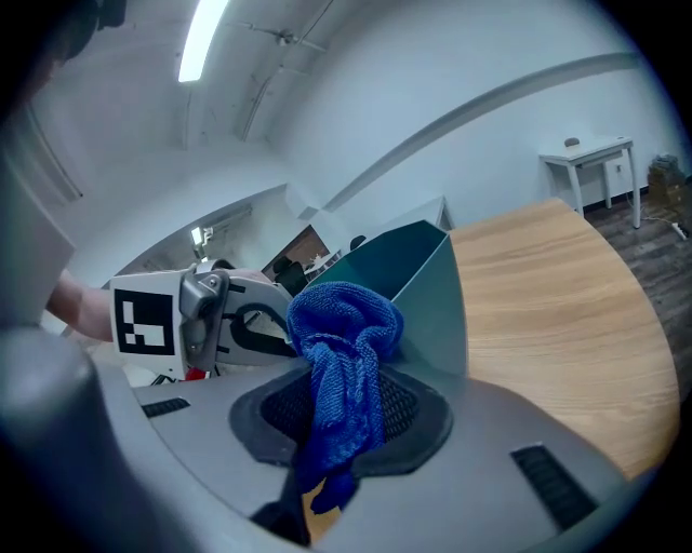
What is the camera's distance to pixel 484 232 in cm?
56.3

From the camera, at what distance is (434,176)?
1.59 meters

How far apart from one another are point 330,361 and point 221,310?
0.13m

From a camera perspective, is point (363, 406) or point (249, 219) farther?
point (249, 219)

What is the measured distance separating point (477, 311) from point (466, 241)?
0.42 metres

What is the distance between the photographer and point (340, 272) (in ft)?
0.94

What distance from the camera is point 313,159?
6.983 feet

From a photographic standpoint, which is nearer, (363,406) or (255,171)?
(363,406)

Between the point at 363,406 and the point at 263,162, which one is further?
the point at 263,162

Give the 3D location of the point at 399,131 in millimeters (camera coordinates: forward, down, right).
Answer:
(1398, -1568, 609)

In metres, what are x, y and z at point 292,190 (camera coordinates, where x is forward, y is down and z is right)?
(2.465, -1.389, -0.841)

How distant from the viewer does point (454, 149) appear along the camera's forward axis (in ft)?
4.24

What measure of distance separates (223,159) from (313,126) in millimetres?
1360

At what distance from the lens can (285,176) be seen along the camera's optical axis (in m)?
2.38

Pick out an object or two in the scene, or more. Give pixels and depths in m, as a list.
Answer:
- blue cloth (347, 323): 0.095 m

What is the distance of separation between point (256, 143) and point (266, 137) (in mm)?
262

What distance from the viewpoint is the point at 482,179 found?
4.284ft

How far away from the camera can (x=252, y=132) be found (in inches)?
75.66
